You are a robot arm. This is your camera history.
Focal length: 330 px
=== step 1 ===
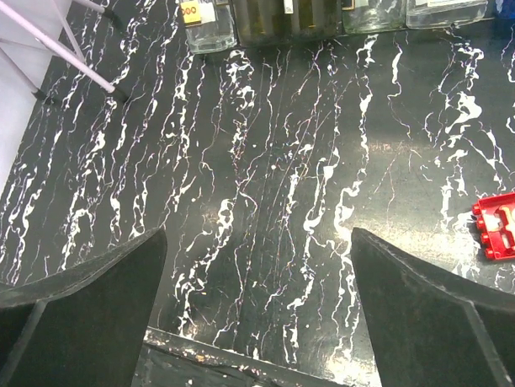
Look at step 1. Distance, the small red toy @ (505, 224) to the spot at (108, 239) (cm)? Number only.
55.8
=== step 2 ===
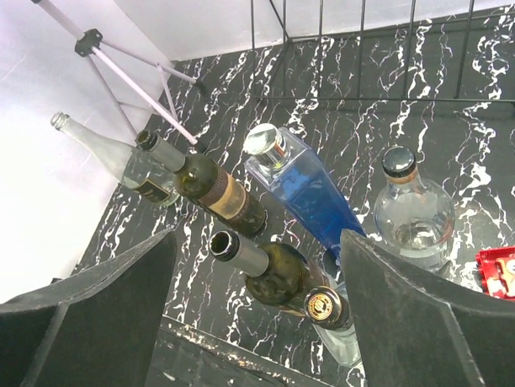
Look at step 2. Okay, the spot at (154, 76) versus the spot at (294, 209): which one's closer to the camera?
spot at (294, 209)
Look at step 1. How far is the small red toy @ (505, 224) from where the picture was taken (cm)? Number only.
33.6
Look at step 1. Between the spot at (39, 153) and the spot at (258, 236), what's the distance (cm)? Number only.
53.0
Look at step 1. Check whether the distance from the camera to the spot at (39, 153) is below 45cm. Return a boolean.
False
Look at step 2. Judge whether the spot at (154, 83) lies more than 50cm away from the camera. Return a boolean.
True
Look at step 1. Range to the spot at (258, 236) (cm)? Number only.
46.0
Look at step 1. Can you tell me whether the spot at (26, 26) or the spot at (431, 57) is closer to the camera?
spot at (431, 57)
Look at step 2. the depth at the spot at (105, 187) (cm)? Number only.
95.3
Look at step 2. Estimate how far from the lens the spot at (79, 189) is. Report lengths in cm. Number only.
89.2
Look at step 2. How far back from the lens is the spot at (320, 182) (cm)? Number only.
34.6
